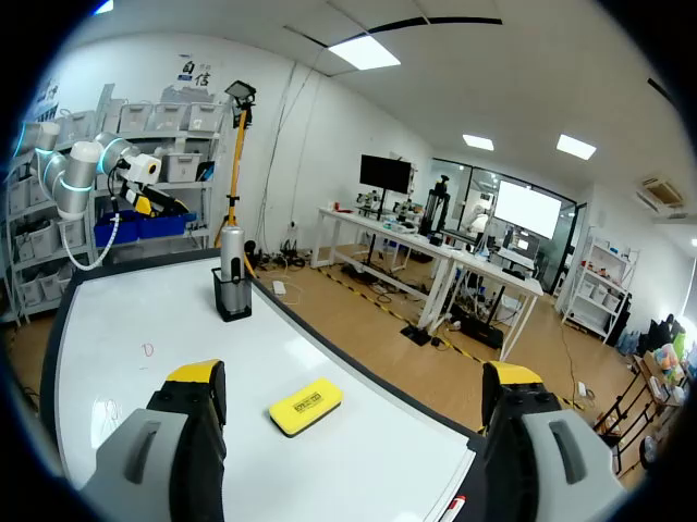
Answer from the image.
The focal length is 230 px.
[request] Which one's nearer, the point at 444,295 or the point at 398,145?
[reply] The point at 444,295.
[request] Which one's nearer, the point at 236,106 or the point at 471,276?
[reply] The point at 236,106.
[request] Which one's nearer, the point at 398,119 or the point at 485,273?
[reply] The point at 485,273.
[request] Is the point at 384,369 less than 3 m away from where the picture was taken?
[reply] Yes.
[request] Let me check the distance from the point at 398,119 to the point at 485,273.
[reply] 3.78 m.
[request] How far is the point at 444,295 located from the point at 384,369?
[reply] 0.78 m.
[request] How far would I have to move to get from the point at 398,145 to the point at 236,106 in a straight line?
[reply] 3.52 m.
